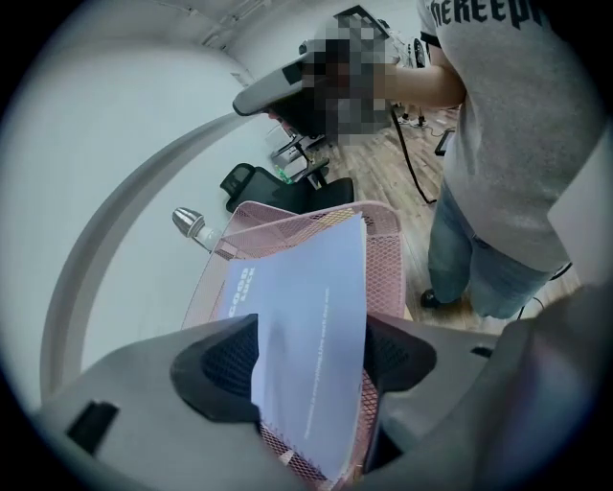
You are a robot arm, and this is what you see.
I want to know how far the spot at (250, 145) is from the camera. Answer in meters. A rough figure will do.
1.66 m
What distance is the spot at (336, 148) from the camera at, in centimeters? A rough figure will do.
255 cm
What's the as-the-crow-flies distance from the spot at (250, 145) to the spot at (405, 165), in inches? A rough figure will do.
78 in
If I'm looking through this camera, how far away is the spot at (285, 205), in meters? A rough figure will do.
1.23 m
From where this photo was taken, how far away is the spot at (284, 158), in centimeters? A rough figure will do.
250 cm
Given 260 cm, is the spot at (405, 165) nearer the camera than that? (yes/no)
yes
